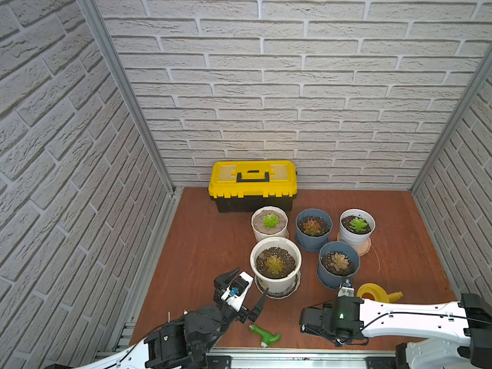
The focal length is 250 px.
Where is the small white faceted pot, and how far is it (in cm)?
(266, 221), 94.9 cm
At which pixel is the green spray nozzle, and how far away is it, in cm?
(267, 339), 79.7 cm
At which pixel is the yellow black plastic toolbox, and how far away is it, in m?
(244, 189), 1.018 m
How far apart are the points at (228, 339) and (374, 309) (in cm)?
51.0
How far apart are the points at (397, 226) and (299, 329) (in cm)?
71.8
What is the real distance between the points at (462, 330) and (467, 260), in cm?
62.3
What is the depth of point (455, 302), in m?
0.46
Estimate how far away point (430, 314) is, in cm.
45.2
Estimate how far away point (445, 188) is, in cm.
104.4
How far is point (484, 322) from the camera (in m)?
0.42
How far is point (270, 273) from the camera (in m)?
0.85
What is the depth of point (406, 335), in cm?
47.2
